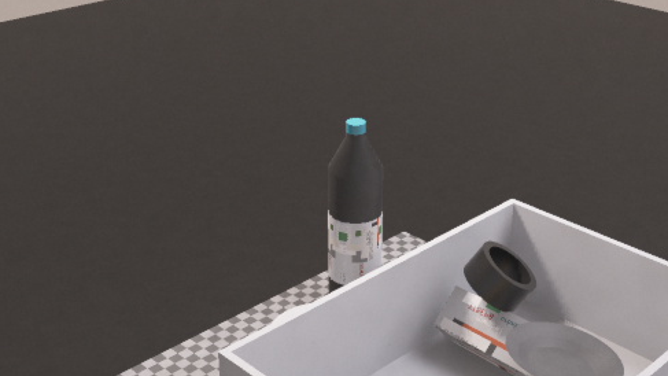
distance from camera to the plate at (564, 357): 1.35 metres
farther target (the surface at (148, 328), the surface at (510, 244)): The surface at (148, 328)
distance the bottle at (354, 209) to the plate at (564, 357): 0.40 metres
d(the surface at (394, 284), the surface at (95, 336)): 1.66 metres
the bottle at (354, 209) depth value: 1.55 metres
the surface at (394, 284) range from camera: 1.44 metres
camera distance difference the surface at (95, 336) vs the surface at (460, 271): 1.33 metres
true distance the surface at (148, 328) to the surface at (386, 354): 1.57 metres
